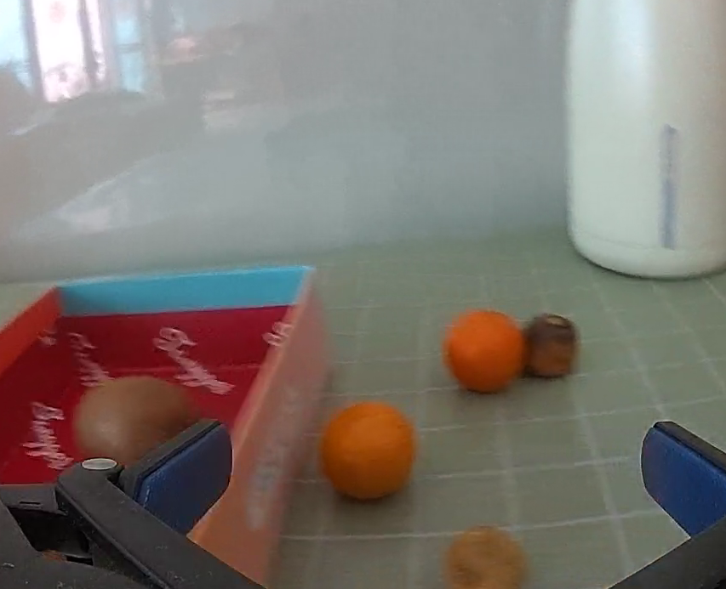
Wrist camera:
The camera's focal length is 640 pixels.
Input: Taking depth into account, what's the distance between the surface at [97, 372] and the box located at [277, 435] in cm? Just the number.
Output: 18.4
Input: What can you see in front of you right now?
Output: There are two orange fruits, a small dark brown round object, a tan roundish object, an open box with a brown round object in it, and a tall white container, with gripper fingers at the edges.
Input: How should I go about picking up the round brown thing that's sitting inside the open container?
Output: Reach in from above and grip it gently around its sides, keeping clear of the container's walls.
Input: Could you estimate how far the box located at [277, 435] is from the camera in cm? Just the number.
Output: 23.0
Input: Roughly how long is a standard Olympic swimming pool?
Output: 50 metres
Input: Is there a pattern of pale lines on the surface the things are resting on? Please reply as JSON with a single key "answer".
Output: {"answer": "yes"}
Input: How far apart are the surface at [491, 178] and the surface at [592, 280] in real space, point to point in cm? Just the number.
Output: 14.1
